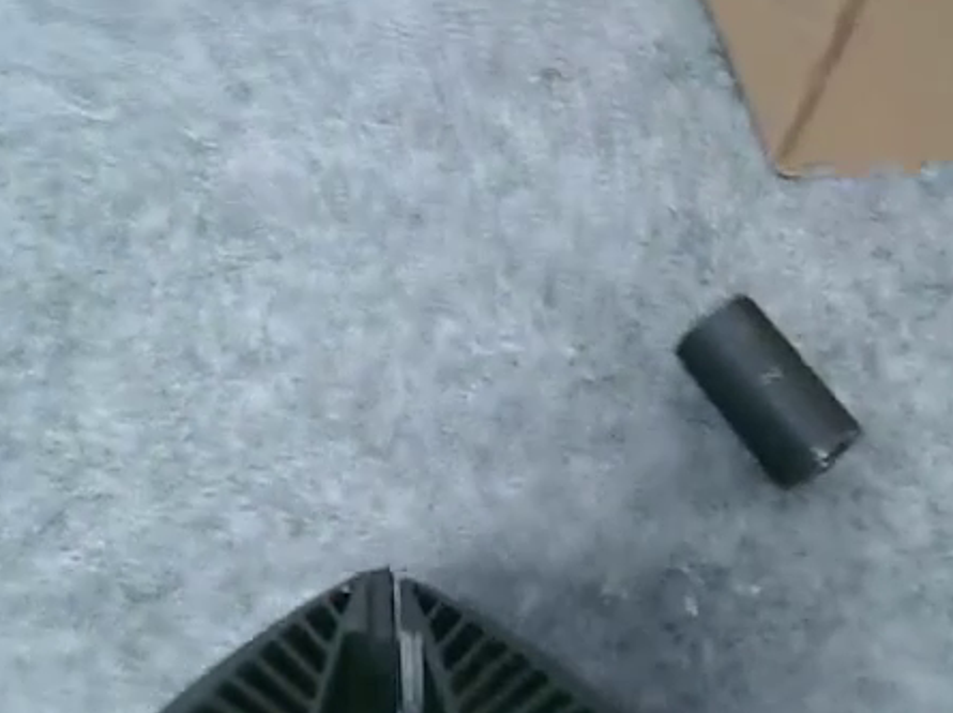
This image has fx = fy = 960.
**check: width of the loose black sleeve at [767, 390] < 3.9 cm? (Y/N)**
Y

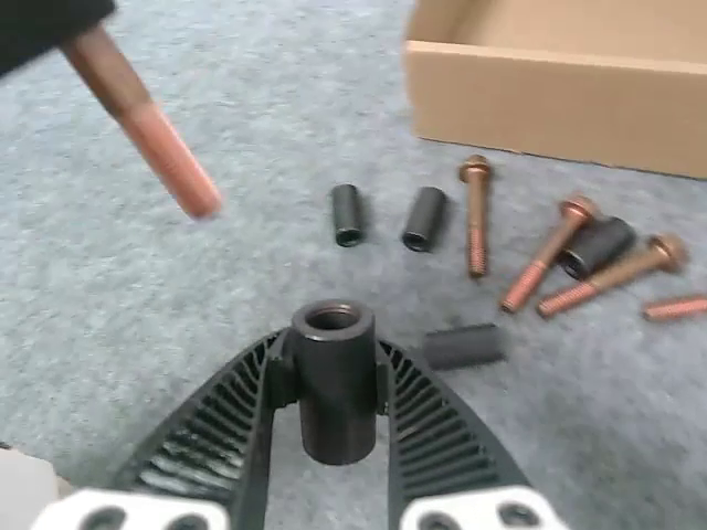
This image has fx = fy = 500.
**check: width of the fallen sleeve at [464, 346] < 4 cm? (Y/N)**
Y

